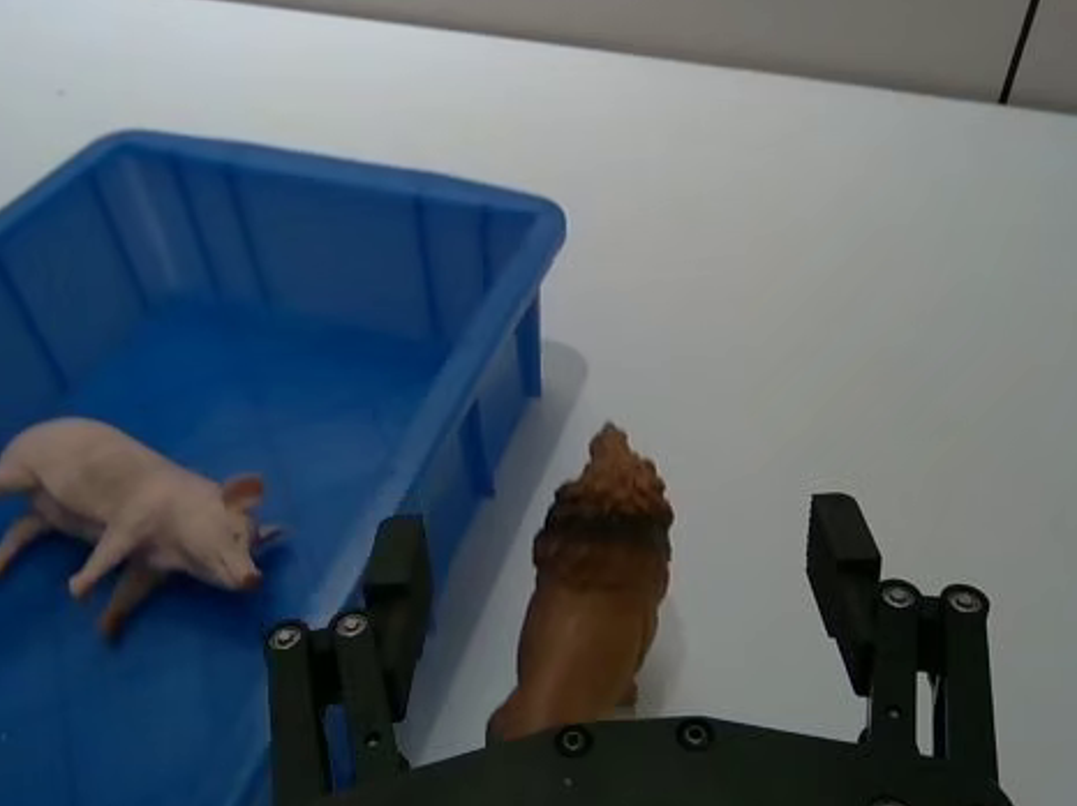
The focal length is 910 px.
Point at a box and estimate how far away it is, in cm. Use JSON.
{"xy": [322, 169], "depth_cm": 31.5}
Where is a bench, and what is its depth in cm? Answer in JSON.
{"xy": [967, 345], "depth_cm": 35.7}
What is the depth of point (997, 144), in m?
0.465
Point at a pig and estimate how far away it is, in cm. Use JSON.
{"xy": [114, 502], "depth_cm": 25.3}
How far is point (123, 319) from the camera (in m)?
0.345
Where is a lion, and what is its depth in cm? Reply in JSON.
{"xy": [590, 631], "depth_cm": 20.7}
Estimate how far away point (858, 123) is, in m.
0.479
